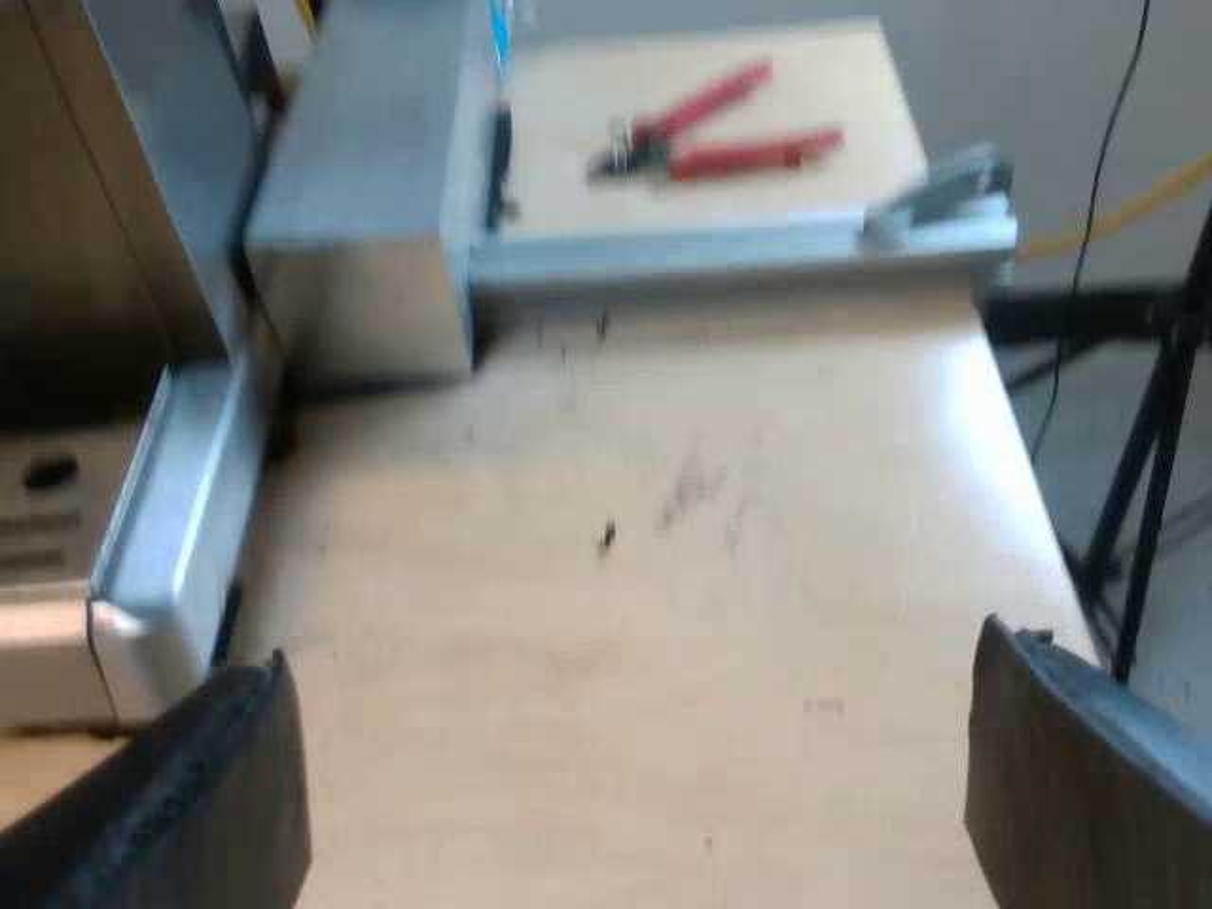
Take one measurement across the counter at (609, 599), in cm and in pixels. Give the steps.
Real size ~ 30.0 cm
Endpoints: (247, 599), (1074, 599)
Apparent size = 1074 - 247 = 827 px
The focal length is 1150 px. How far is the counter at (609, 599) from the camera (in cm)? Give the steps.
Distance = focal length * real size / apparent size = 1150 * 30.0 / 827 = 41.7 cm
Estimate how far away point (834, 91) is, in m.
0.656
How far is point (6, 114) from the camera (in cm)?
37.5
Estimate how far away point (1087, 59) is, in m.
1.282
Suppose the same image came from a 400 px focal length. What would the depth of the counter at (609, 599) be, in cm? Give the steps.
Distance = focal length * real size / apparent size = 400 * 30.0 / 827 = 14.5 cm
